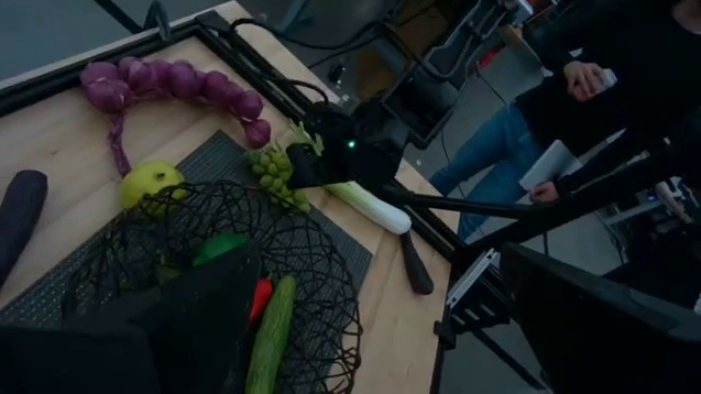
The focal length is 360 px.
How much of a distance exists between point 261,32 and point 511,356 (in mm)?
2318

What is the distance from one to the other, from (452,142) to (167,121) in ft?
9.555

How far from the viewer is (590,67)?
3.901 feet

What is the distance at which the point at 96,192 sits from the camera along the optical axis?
1.461 feet

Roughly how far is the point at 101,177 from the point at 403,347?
1.742ft

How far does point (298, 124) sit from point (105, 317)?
27.17 inches

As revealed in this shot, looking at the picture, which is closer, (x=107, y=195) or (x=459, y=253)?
(x=107, y=195)

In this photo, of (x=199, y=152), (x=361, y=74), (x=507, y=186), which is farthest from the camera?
(x=361, y=74)

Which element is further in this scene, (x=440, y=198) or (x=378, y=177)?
(x=440, y=198)

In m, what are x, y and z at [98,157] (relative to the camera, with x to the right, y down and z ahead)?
(-0.331, -0.051, 0.467)

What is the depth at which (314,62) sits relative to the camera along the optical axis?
8.276ft

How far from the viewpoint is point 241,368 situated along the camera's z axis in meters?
0.440

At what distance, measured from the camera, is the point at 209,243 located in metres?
0.437

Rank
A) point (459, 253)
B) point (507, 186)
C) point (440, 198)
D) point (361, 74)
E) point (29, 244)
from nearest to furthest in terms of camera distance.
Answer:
1. point (29, 244)
2. point (440, 198)
3. point (459, 253)
4. point (507, 186)
5. point (361, 74)

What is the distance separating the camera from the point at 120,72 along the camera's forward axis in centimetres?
48.8

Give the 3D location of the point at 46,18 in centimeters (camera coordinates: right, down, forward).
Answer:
(-122.0, -71.8, 143.9)

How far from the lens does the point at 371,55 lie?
2500mm

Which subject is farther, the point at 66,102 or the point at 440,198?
the point at 440,198

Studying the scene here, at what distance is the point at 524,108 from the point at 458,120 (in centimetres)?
204.4

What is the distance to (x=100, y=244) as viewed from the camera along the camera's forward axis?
331 mm

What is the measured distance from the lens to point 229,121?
63.2 cm

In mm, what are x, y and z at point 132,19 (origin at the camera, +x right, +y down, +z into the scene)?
(-1044, -852, 1708)

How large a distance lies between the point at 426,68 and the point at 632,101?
1.173m
